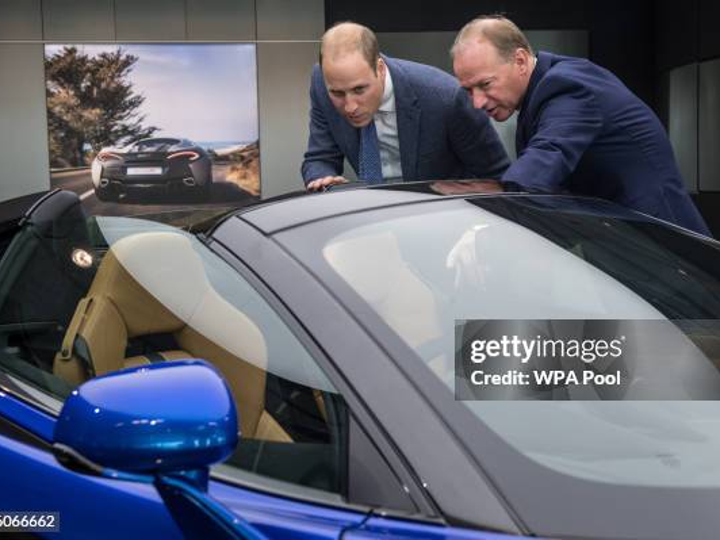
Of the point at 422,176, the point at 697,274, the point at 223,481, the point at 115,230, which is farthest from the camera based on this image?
the point at 422,176

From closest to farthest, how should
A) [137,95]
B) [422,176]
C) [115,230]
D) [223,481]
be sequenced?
1. [223,481]
2. [115,230]
3. [422,176]
4. [137,95]

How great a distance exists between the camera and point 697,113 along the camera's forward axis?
33.5 feet

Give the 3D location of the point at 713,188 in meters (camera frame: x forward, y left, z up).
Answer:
(9.96, -3.68, 0.84)

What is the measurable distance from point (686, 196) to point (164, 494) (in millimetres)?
1842

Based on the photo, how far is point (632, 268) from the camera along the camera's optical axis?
130 cm

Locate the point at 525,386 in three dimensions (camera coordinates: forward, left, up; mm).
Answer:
(1094, -188, -132)

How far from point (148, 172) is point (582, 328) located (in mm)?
10235

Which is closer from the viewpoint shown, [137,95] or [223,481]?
[223,481]

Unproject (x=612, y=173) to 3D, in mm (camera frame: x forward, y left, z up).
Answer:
(2351, -618, 235)

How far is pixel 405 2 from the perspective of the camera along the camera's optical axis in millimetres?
11413

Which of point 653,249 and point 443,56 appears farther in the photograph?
point 443,56

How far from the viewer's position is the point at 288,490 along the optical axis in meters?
0.98

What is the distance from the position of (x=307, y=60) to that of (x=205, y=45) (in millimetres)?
1211

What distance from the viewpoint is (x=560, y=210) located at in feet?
4.77

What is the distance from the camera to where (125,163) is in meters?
11.3

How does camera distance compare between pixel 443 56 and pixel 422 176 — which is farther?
pixel 443 56

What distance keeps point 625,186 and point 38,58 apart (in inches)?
402

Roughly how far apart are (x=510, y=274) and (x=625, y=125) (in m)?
1.21

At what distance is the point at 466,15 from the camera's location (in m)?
11.5

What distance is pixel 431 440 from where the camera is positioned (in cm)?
92

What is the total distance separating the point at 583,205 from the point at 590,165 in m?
0.86

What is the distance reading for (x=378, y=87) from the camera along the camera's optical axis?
2646 mm
